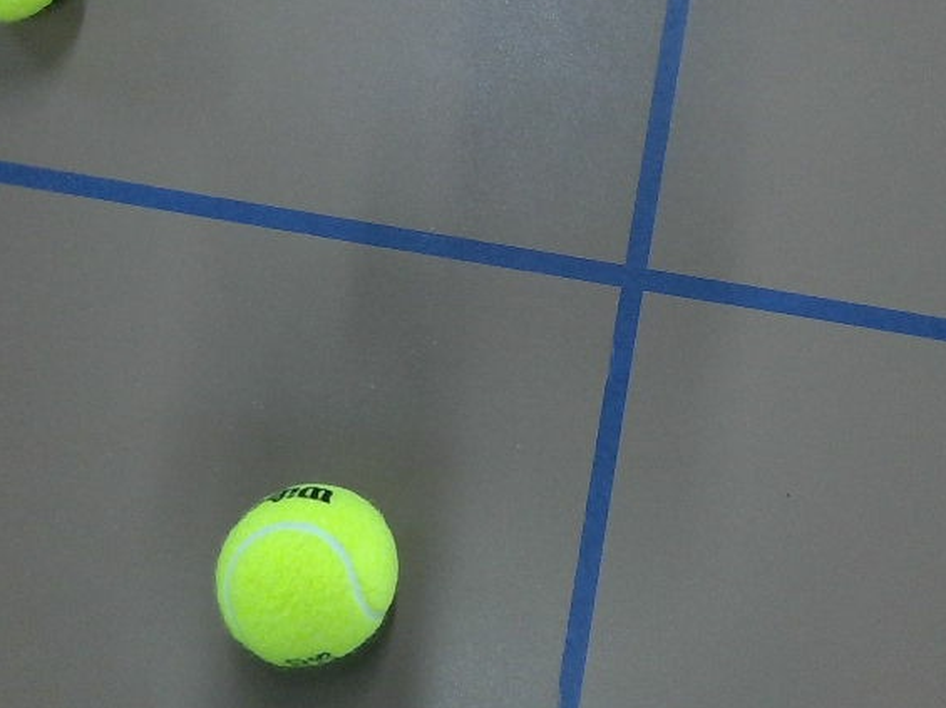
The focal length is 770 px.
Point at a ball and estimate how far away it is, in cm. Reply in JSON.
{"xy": [305, 573], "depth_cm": 27.9}
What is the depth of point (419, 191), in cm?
35.4
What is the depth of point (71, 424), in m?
0.346
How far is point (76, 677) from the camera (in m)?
0.337
